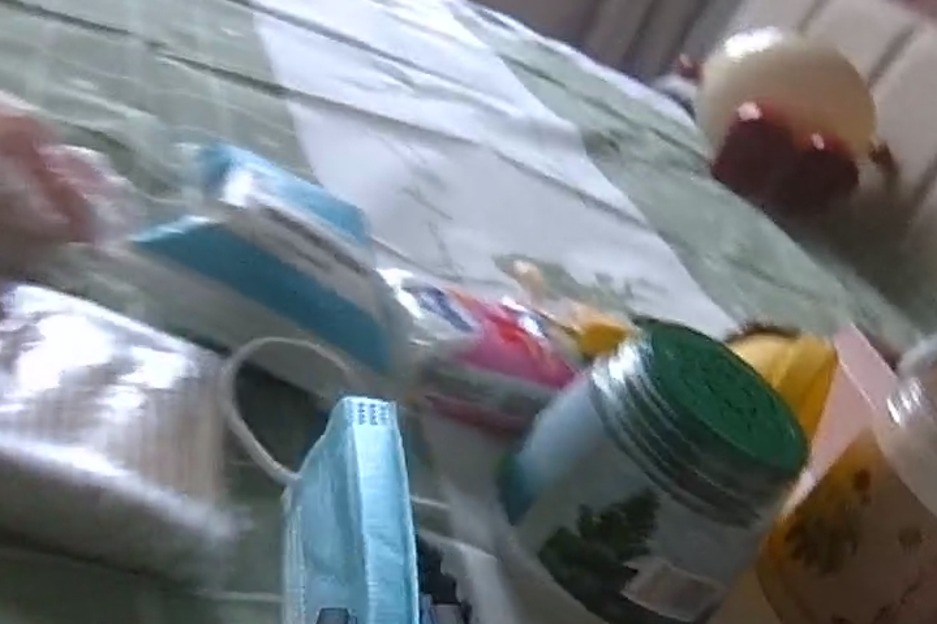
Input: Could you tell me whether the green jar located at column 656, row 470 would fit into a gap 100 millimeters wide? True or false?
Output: True.
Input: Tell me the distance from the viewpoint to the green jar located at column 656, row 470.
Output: Around 25.8 centimeters.
